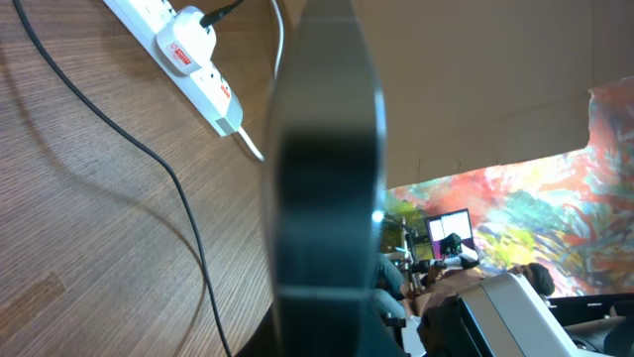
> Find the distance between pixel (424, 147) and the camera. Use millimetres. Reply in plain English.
It's 869 mm away.
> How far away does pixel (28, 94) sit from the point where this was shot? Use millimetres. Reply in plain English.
About 224 mm.
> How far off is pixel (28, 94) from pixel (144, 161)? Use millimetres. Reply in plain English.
About 98 mm apart.
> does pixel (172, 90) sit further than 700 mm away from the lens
No
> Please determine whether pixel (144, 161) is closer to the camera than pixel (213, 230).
Yes
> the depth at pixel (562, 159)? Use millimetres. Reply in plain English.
2025 mm, roughly.
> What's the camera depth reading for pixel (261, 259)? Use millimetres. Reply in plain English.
Around 452 mm.
